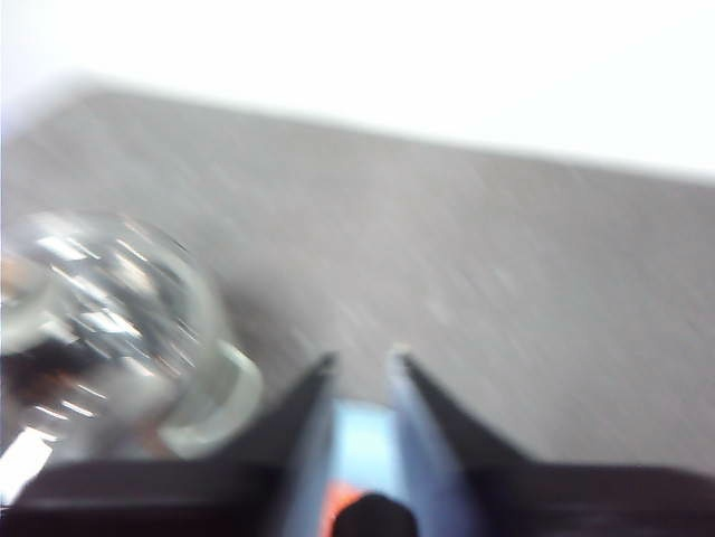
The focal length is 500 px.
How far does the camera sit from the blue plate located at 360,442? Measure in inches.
Roughly 16.4 inches from the viewpoint.
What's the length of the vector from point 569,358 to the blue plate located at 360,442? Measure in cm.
Roughly 21.2 centimetres.
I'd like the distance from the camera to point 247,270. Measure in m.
About 0.570 metres.
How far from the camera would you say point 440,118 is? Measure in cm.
About 76.3 centimetres from the camera.
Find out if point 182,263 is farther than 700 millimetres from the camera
no
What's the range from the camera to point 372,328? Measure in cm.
Depth: 50.8 centimetres.
